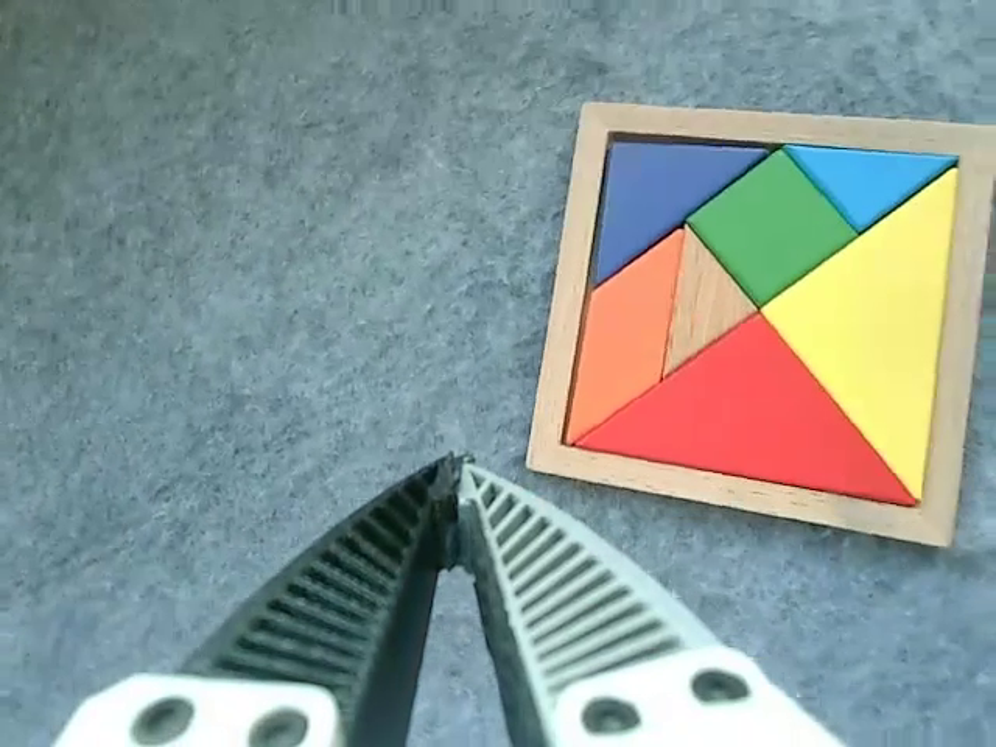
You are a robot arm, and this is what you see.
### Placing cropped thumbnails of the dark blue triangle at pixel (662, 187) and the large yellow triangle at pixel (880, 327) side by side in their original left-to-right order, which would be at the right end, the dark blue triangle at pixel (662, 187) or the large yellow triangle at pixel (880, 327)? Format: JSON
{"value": "the large yellow triangle"}

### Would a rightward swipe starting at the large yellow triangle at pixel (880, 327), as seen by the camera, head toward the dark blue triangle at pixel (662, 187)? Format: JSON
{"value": "no"}

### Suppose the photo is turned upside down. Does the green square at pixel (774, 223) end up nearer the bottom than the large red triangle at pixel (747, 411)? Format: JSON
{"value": "yes"}

